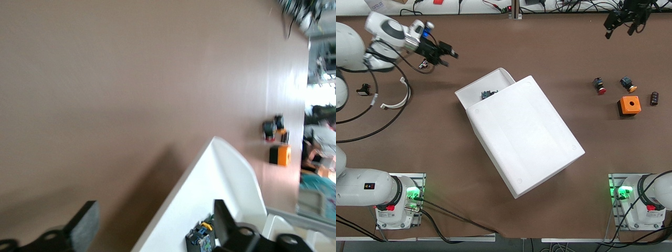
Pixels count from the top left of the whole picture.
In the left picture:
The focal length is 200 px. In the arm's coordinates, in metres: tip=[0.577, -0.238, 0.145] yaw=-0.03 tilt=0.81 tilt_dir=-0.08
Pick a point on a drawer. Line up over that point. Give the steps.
Drawer: at (220, 173)
Going straight down, the gripper lands at: (77, 166)
Gap right in the picture ≈ 0.265 m
Gap up in the picture ≈ -0.068 m
Picture right, in the arm's axes = (cos(yaw), sin(yaw)) = (cos(-0.03), sin(-0.03)) = (1.000, -0.030)
Picture up, in the arm's axes = (-sin(yaw), cos(yaw)) = (0.030, 1.000)
Move = gap right · picture right + gap up · picture up = 0.265 · (1.000, -0.030) + (-0.068) · (0.030, 1.000) = (0.263, -0.076) m
Target = tip + move = (0.577, -0.238) + (0.263, -0.076) = (0.840, -0.314) m
Distance to move = √(0.263² + (-0.076)²) = 0.274 m
Lined up already (within 0.02 m)? 0.274 ≥ 0.02, so no
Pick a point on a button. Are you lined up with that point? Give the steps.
Button: at (200, 240)
Going straight down, the gripper lands at: (77, 166)
Gap right in the picture ≈ 0.160 m
Gap up in the picture ≈ -0.153 m
Picture right, in the arm's axes = (cos(yaw), sin(yaw)) = (cos(-0.03), sin(-0.03)) = (1.000, -0.030)
Picture up, in the arm's axes = (-sin(yaw), cos(yaw)) = (0.030, 1.000)
Move = gap right · picture right + gap up · picture up = 0.160 · (1.000, -0.030) + (-0.153) · (0.030, 1.000) = (0.155, -0.158) m
Target = tip + move = (0.577, -0.238) + (0.155, -0.158) = (0.732, -0.396) m
Distance to move = √(0.155² + (-0.158)²) = 0.221 m
Lined up (within 0.02 m)? 0.221 ≥ 0.02, so no
